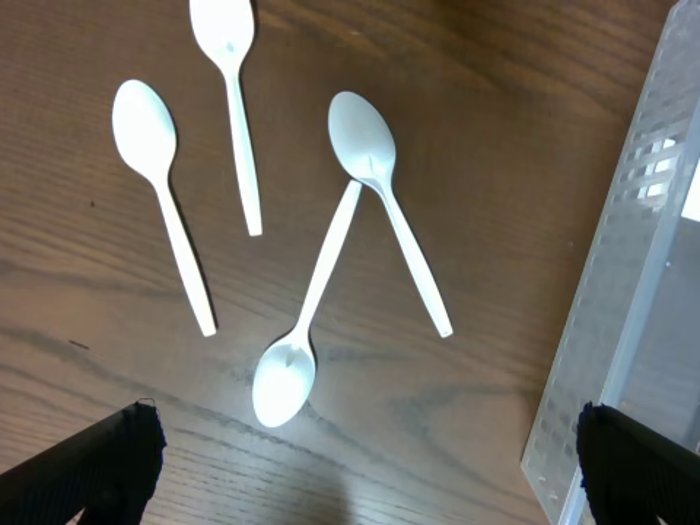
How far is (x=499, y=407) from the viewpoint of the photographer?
0.308m

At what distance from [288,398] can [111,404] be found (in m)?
0.115

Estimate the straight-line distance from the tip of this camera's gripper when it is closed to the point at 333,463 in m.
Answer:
0.237

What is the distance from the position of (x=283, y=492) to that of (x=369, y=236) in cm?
17.7

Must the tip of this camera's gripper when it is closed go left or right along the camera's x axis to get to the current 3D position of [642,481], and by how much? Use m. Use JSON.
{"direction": "right", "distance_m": 0.044}

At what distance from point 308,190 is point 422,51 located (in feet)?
0.372

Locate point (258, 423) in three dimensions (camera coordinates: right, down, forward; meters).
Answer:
(-0.059, 0.105, 0.310)

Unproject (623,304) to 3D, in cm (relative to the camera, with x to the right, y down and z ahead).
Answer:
(13.9, 2.1, 23.5)

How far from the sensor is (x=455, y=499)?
0.311 metres

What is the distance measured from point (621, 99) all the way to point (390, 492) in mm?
297

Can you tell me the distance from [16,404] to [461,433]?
290mm

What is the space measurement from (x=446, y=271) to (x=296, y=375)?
11.7 centimetres

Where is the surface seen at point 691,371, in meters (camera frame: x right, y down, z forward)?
(0.226, 0.072, 0.303)

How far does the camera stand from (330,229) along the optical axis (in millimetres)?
303

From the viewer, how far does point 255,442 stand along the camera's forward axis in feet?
1.018

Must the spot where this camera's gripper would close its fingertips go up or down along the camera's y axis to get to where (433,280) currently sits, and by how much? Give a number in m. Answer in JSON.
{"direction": "up", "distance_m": 0.022}

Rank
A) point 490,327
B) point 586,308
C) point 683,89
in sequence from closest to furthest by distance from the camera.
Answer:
1. point 683,89
2. point 586,308
3. point 490,327

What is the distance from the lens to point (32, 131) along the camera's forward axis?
302mm

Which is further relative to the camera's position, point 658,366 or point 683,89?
point 658,366

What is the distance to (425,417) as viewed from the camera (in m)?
0.308

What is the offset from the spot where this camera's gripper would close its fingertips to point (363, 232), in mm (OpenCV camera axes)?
(7, -53, 208)

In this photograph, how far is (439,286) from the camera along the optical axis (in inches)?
11.98

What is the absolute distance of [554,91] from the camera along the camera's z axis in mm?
298

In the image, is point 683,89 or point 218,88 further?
point 218,88

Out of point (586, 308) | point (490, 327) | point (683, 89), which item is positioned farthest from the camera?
point (490, 327)

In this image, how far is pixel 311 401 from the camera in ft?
1.012
